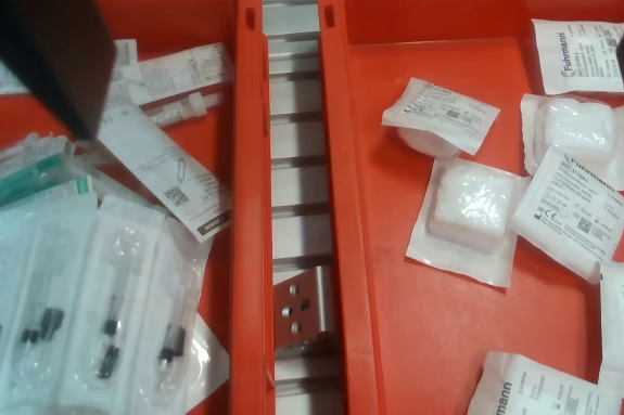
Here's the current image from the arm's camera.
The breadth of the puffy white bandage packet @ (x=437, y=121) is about seven centimetres.
